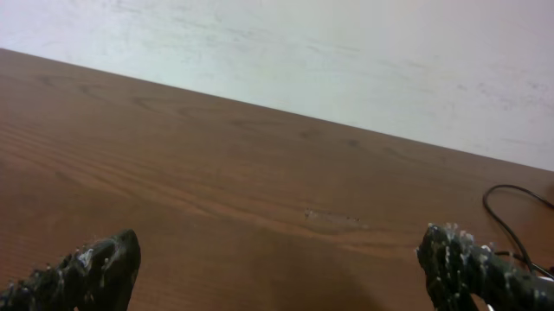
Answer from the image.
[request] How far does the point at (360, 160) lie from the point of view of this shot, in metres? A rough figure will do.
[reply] Approx. 0.49 metres.
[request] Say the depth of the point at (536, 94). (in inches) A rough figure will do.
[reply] Approx. 21 inches.
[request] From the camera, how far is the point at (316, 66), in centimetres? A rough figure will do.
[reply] Approx. 56 centimetres.
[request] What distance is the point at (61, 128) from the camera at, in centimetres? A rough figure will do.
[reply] Approx. 42 centimetres.
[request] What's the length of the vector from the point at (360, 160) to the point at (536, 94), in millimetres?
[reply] Approx. 378 millimetres.
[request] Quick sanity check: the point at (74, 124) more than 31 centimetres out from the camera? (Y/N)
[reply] Y.
